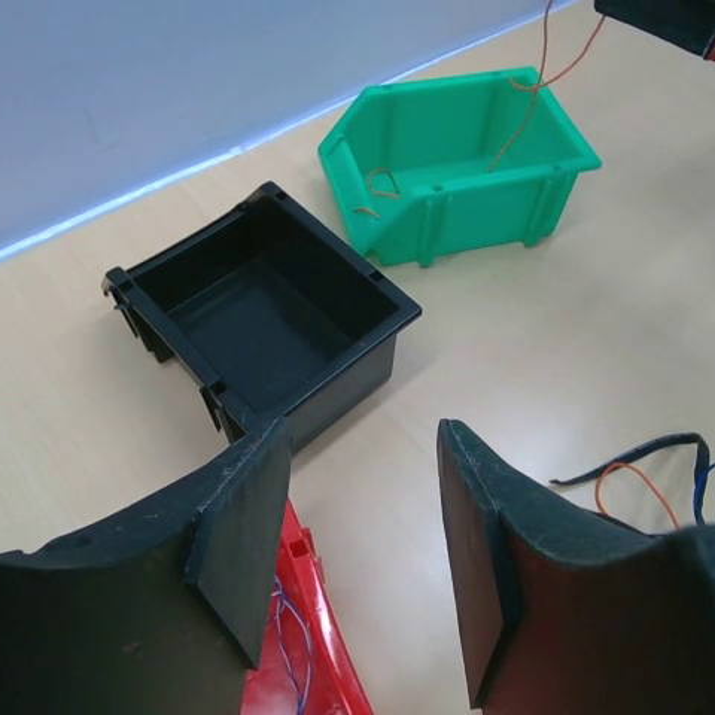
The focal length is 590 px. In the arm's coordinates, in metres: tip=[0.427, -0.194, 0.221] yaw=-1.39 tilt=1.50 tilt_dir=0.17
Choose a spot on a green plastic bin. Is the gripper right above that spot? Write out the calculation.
Green plastic bin: pixel (435, 133)
Spot straight below the gripper: (363, 609)
Error right in the image ≈ 0.054 m
Error up in the image ≈ 0.358 m
Image right, in the arm's axes = (cos(yaw), sin(yaw)) = (cos(-1.39), sin(-1.39)) = (0.180, -0.984)
Image up, in the arm's axes = (-sin(yaw), cos(yaw)) = (0.984, 0.180)
Move = error right × image right + error up × image up = 0.054 × (0.180, -0.984) + 0.358 × (0.984, 0.180) = (0.362, 0.011) m
Target = tip + move = (0.427, -0.194) + (0.362, 0.011) = (0.789, -0.183) m
Distance to move = √(0.362² + 0.011²) = 0.362 m
Lined up (within 0.02 m)? 0.362 ≥ 0.02, so no
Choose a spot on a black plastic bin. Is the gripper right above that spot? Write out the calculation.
Black plastic bin: pixel (280, 321)
Spot straight below the gripper: (363, 609)
Error right in the image ≈ -0.061 m
Error up in the image ≈ 0.190 m
Image right, in the arm's axes = (cos(yaw), sin(yaw)) = (cos(-1.39), sin(-1.39)) = (0.180, -0.984)
Image up, in the arm's axes = (-sin(yaw), cos(yaw)) = (0.984, 0.180)
Move = error right × image right + error up × image up = -0.061 × (0.180, -0.984) + 0.190 × (0.984, 0.180) = (0.176, 0.094) m
Target = tip + move = (0.427, -0.194) + (0.176, 0.094) = (0.603, -0.100) m
Distance to move = √(0.176² + 0.094²) = 0.200 m
Lined up (within 0.02 m)? 0.200 ≥ 0.02, so no
